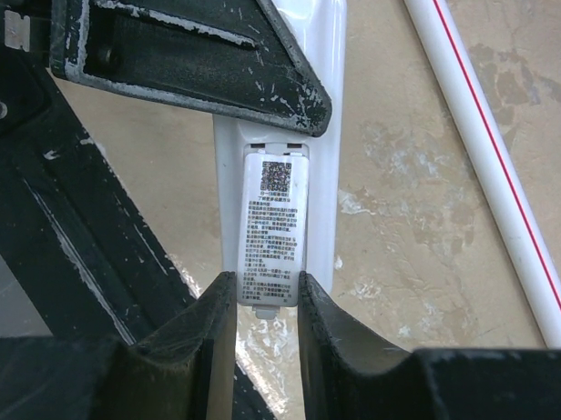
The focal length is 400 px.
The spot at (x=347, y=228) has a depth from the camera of 309 mm.
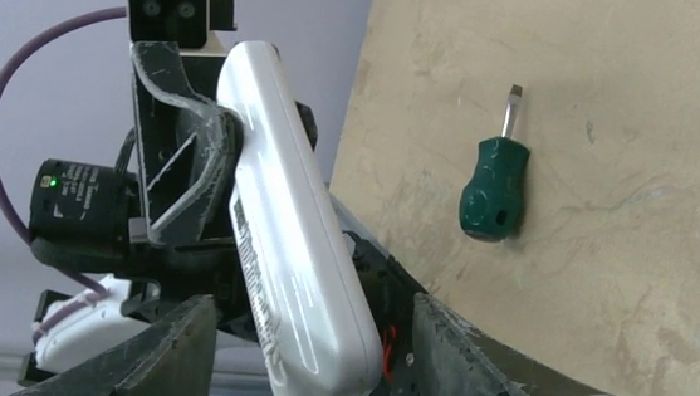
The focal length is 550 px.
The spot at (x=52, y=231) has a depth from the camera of 289 mm.
